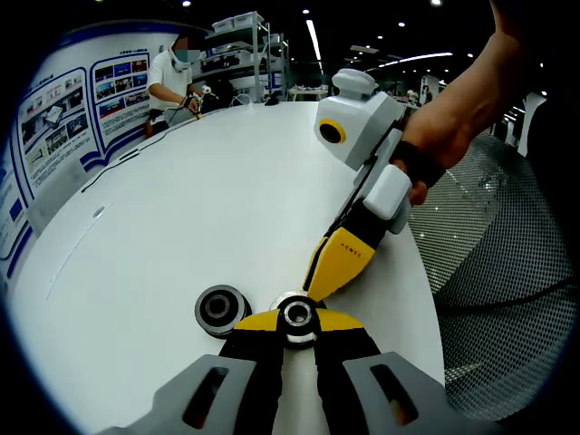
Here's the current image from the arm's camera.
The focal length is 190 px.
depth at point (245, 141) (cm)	47.8
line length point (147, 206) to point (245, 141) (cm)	31.2
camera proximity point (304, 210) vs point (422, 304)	point (422, 304)
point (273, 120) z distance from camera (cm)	69.3
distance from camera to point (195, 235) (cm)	20.9
